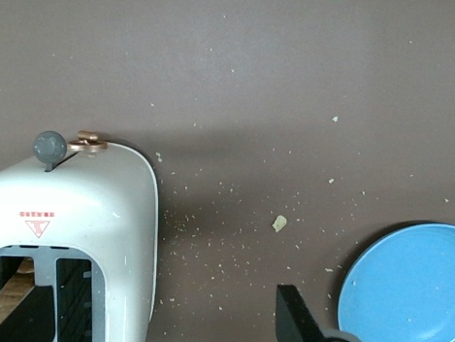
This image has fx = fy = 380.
lateral correction for the blue plate at column 418, row 292 = right
tool tip to the toaster at column 74, row 214 (centimeters) = 11.8
forward reach from fingertips to the blue plate at column 418, row 292 (centimeters) = 26.7
